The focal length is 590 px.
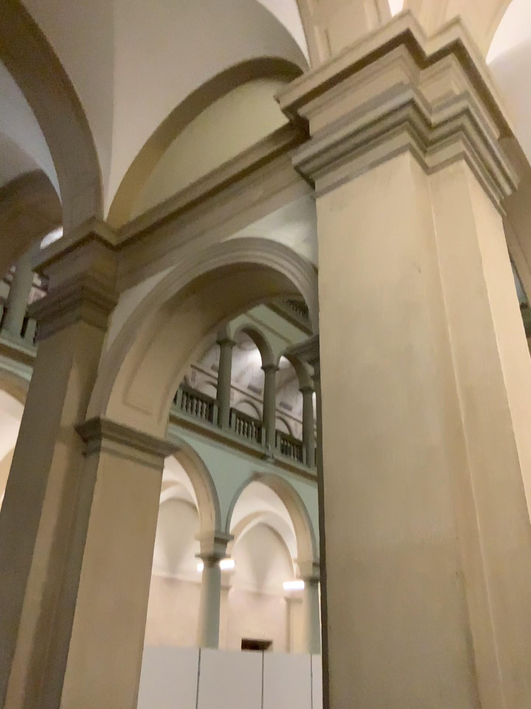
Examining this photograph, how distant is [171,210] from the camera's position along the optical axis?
4.35 m

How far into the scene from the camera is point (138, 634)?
3762 millimetres

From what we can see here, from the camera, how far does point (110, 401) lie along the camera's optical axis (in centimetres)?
411

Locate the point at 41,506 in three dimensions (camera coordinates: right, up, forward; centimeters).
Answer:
(-145, -99, 383)

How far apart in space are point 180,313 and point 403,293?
7.07 ft

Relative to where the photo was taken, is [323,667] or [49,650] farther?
[49,650]

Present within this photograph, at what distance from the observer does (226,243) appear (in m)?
3.83

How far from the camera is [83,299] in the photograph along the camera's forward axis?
4.51 metres

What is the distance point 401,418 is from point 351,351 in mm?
414

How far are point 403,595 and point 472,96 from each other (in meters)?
2.68

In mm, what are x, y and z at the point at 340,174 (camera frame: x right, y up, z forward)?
(381, 922, 3076)

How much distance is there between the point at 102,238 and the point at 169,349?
111 centimetres

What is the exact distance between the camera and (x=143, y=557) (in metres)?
3.97

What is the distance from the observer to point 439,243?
2.80 meters

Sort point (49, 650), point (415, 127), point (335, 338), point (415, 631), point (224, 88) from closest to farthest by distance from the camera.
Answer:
point (415, 631) → point (335, 338) → point (415, 127) → point (49, 650) → point (224, 88)

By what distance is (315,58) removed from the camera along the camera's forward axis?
3709 millimetres

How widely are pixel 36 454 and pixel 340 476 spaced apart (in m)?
2.49

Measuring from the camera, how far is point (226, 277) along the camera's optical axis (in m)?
4.09

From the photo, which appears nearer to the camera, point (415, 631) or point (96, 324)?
point (415, 631)

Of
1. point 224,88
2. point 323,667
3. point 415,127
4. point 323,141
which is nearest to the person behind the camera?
point 323,667

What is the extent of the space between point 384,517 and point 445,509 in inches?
9.3

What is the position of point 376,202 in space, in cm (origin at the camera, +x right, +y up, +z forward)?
(53, 73, 288)
